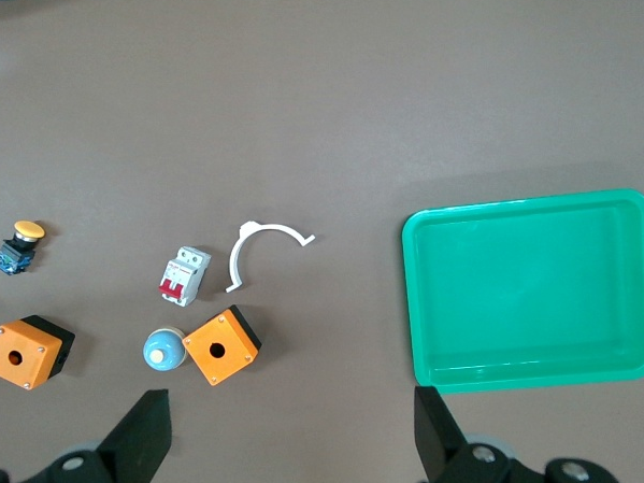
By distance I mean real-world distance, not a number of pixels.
Length of the straight line joining the spot at column 435, row 233 and the spot at column 510, row 377? A rough figure will do. Spell it out.
Two hundred twenty-nine millimetres

What is the distance between the camera and the spot at column 175, row 185? A rough figure will do. Spell it out.
Six hundred sixteen millimetres

dist the spot at column 175, row 185 to the spot at column 556, row 329? A rough figure will do. Spell it out.
Five hundred ninety-two millimetres

Please report the distance between the lens and the spot at column 586, row 370. A rough figure will do. Spell it out.
Five hundred seventy-eight millimetres

What depth does the camera see the spot at column 495, row 86 at? A rough figure will do. Spell it out.
Five hundred seventy-three millimetres

At what distance from the camera does the spot at column 291, row 304 appear? A rough figure will do. Spell it out.
Six hundred twenty millimetres

Taking 1000 millimetres as the threshold, is the spot at column 556, row 329 beyond it from the camera?
No

